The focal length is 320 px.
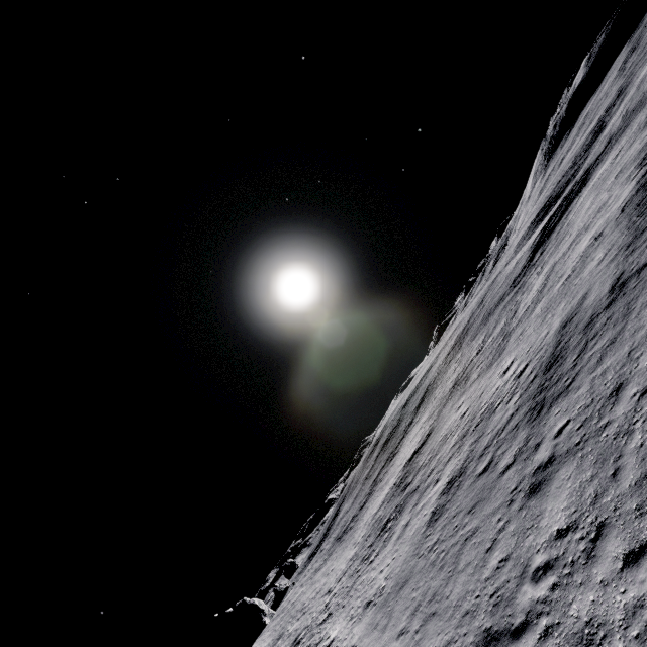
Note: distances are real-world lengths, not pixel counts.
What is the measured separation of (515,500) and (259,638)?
194 feet

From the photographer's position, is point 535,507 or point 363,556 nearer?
point 535,507

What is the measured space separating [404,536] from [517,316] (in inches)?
728

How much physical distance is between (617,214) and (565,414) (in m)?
13.9

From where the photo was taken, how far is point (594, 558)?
20.7 ft

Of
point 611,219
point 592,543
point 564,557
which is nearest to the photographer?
point 592,543

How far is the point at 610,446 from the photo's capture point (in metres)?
7.84

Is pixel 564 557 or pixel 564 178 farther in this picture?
pixel 564 178

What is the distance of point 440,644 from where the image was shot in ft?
29.8

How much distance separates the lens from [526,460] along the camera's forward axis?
36.8 feet

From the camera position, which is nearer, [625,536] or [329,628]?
[625,536]

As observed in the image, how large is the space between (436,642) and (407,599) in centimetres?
410

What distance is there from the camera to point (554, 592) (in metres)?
6.68

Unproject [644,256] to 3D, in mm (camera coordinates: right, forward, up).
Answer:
(12038, 12133, 2521)

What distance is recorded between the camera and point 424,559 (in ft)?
46.4

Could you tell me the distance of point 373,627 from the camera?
14.5 metres

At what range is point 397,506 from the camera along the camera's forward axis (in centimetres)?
2614

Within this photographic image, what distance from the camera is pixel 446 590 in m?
10.7

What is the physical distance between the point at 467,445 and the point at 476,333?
26.2 m

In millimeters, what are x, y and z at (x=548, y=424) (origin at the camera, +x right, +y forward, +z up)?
(7871, 11320, -3520)

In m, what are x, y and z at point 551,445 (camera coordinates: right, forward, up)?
(7.25, 10.29, -3.87)

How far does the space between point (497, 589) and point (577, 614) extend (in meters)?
2.87

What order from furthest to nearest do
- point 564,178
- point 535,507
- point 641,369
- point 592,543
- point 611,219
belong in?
point 564,178 → point 611,219 → point 535,507 → point 641,369 → point 592,543
